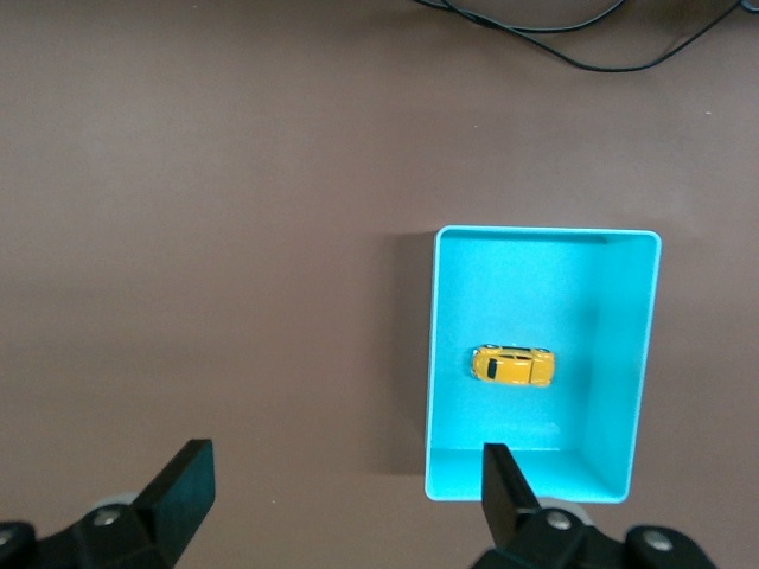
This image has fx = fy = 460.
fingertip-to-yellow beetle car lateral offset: 16.2 cm right
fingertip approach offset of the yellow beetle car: 39.2 cm
